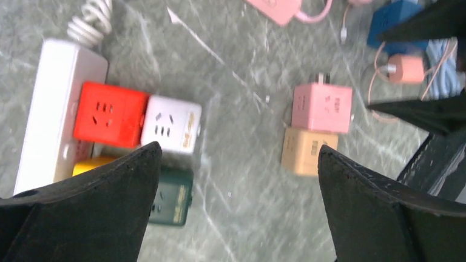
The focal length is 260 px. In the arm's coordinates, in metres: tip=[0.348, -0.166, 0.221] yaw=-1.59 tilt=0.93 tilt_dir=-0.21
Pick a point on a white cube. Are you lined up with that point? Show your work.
White cube: pixel (171, 124)
Going straight down, the gripper lands at: (207, 133)
Offset right in the image ≈ -0.044 m
Offset up in the image ≈ 0.012 m
Image right, in the arm's axes = (cos(yaw), sin(yaw)) = (cos(-1.59), sin(-1.59)) = (-0.019, -1.000)
Image up, in the arm's axes = (-sin(yaw), cos(yaw)) = (1.000, -0.019)
Move = offset right × image right + offset up × image up = -0.044 × (-0.019, -1.000) + 0.012 × (1.000, -0.019) = (0.013, 0.044) m
New position = tip + move = (0.348, -0.166) + (0.013, 0.044) = (0.361, -0.122) m
Distance to move = √(0.013² + 0.044²) = 0.046 m
Lined up (within 0.02 m)? 0.046 ≥ 0.02, so no
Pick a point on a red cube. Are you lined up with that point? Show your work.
Red cube: pixel (110, 114)
Going straight down, the gripper lands at: (207, 133)
Offset right in the image ≈ -0.103 m
Offset up in the image ≈ 0.022 m
Image right, in the arm's axes = (cos(yaw), sin(yaw)) = (cos(-1.59), sin(-1.59)) = (-0.019, -1.000)
Image up, in the arm's axes = (-sin(yaw), cos(yaw)) = (1.000, -0.019)
Move = offset right × image right + offset up × image up = -0.103 × (-0.019, -1.000) + 0.022 × (1.000, -0.019) = (0.024, 0.103) m
New position = tip + move = (0.348, -0.166) + (0.024, 0.103) = (0.372, -0.063) m
Distance to move = √(0.024² + 0.103²) = 0.106 m
Lined up (within 0.02 m)? 0.106 ≥ 0.02, so no
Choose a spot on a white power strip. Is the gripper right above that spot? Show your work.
White power strip: pixel (49, 117)
Going straight down, the gripper lands at: (207, 133)
Offset right in the image ≈ -0.150 m
Offset up in the image ≈ 0.018 m
Image right, in the arm's axes = (cos(yaw), sin(yaw)) = (cos(-1.59), sin(-1.59)) = (-0.019, -1.000)
Image up, in the arm's axes = (-sin(yaw), cos(yaw)) = (1.000, -0.019)
Move = offset right × image right + offset up × image up = -0.150 × (-0.019, -1.000) + 0.018 × (1.000, -0.019) = (0.021, 0.150) m
New position = tip + move = (0.348, -0.166) + (0.021, 0.150) = (0.369, -0.016) m
Distance to move = √(0.021² + 0.150²) = 0.151 m
Lined up (within 0.02 m)? 0.151 ≥ 0.02, so no
